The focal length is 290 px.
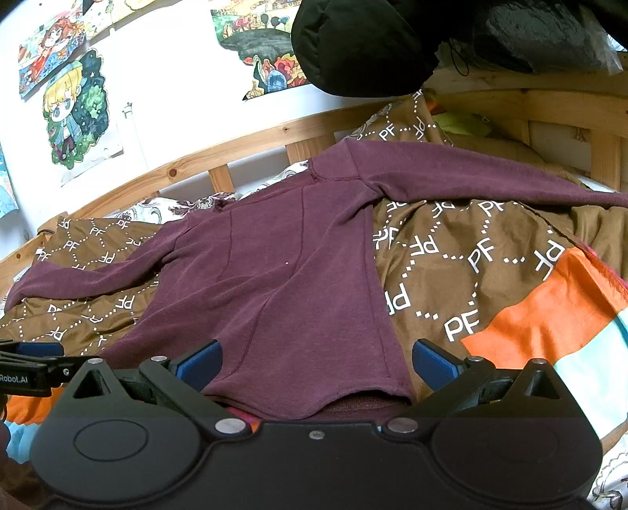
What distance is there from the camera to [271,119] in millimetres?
599

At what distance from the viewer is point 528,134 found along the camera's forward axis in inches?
14.15

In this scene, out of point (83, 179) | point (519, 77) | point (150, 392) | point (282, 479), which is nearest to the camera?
point (282, 479)

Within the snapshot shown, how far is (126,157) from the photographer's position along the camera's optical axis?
559mm

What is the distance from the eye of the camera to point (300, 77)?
1.864 feet

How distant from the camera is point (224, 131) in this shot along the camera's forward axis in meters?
0.589

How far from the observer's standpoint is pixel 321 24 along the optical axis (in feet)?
1.001

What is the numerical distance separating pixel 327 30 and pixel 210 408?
43.9cm

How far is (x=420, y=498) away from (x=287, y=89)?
0.708 m

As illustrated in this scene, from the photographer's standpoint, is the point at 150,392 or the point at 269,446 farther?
the point at 150,392

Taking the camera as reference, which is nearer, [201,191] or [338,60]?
[338,60]

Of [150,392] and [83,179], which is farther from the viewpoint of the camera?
[83,179]

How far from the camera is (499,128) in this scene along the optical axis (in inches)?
15.49

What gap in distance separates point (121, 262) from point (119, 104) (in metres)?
0.405

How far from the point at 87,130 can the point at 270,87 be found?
474 millimetres

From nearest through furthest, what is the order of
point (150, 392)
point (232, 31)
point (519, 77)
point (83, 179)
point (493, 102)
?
1. point (150, 392)
2. point (519, 77)
3. point (493, 102)
4. point (232, 31)
5. point (83, 179)

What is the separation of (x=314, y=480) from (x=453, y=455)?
0.085 ft

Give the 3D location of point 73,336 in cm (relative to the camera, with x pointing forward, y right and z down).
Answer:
(32.2, -37.2, 9.9)

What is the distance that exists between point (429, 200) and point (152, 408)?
1.132 feet

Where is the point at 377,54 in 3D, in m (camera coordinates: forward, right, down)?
(0.305, 0.077, -0.282)

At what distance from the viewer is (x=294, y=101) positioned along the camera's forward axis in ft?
1.937

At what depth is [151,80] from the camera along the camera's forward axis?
0.496m

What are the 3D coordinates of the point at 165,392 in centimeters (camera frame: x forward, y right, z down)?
(6.5, -4.0, 3.2)
